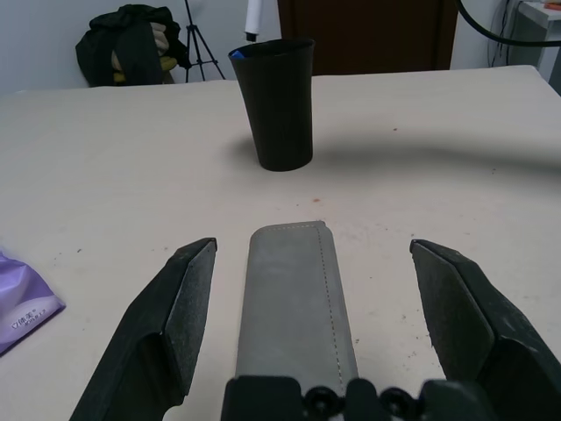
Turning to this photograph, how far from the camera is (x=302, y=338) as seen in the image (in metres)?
0.167

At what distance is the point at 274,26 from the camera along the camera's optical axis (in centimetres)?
195.5

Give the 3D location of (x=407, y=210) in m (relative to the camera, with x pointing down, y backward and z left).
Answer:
(-0.004, -0.281, -0.102)

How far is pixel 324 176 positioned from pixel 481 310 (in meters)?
0.270

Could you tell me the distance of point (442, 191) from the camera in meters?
0.294

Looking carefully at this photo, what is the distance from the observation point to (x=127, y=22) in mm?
1417

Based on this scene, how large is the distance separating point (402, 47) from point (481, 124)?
1611mm

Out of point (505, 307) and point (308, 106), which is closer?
point (505, 307)

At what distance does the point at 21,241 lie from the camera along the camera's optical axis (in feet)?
1.034

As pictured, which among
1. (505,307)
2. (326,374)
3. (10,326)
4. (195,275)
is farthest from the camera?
(10,326)

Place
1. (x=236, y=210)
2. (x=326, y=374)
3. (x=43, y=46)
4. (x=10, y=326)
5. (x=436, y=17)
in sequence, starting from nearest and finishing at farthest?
(x=326, y=374), (x=10, y=326), (x=236, y=210), (x=43, y=46), (x=436, y=17)

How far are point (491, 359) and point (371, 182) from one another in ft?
0.844

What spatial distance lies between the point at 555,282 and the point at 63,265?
1.153 ft

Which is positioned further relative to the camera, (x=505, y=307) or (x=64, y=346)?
(x=64, y=346)

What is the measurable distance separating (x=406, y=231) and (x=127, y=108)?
0.587m

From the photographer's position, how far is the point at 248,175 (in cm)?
36.4

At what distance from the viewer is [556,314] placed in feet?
0.613

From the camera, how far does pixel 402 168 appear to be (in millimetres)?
334

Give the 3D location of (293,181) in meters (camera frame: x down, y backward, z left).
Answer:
(-0.033, -0.343, -0.011)

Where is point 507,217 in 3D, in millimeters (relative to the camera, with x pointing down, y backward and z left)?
(2, -257, -170)

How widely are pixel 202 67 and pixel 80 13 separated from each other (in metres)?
0.809

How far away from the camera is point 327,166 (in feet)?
1.178

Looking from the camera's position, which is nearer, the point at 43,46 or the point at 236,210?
the point at 236,210
